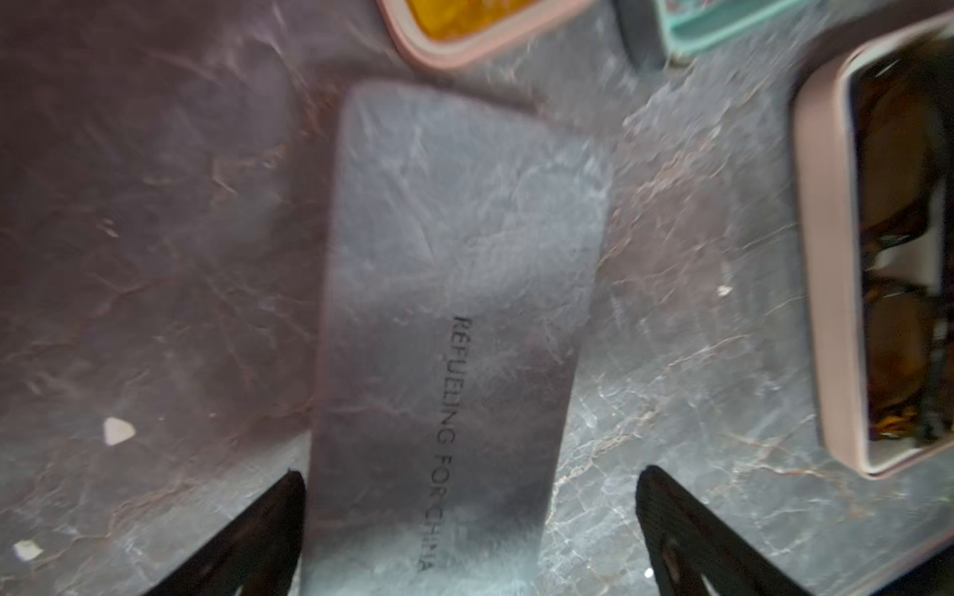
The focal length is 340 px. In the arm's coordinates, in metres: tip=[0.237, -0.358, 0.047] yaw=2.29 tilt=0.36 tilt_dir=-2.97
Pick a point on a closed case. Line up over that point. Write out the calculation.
Closed case: pixel (454, 309)
Going straight down, the gripper lands at: (473, 484)
Error right in the image ≈ -0.005 m
Error up in the image ≈ 0.049 m
Image right, in the arm's axes = (cos(yaw), sin(yaw)) = (cos(2.29), sin(2.29)) = (-0.659, 0.752)
Image up, in the arm's axes = (-sin(yaw), cos(yaw)) = (-0.752, -0.659)
Move = error right × image right + error up × image up = -0.005 × (-0.659, 0.752) + 0.049 × (-0.752, -0.659) = (-0.034, -0.036) m
Target = tip + move = (0.237, -0.358) + (-0.034, -0.036) = (0.203, -0.394) m
Length of the move = √((-0.034)² + (-0.036)²) = 0.050 m
Already lined up (within 0.02 m)? 0.050 ≥ 0.02, so no
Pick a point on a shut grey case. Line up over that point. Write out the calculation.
Shut grey case: pixel (454, 258)
Going straight down, the gripper lands at: (473, 484)
Error right in the image ≈ -0.005 m
Error up in the image ≈ 0.060 m
Image right, in the arm's axes = (cos(yaw), sin(yaw)) = (cos(2.29), sin(2.29)) = (-0.659, 0.752)
Image up, in the arm's axes = (-sin(yaw), cos(yaw)) = (-0.752, -0.659)
Move = error right × image right + error up × image up = -0.005 × (-0.659, 0.752) + 0.060 × (-0.752, -0.659) = (-0.042, -0.043) m
Target = tip + move = (0.237, -0.358) + (-0.042, -0.043) = (0.195, -0.401) m
Length of the move = √((-0.042)² + (-0.043)²) = 0.060 m
Already lined up (within 0.02 m)? 0.060 ≥ 0.02, so no
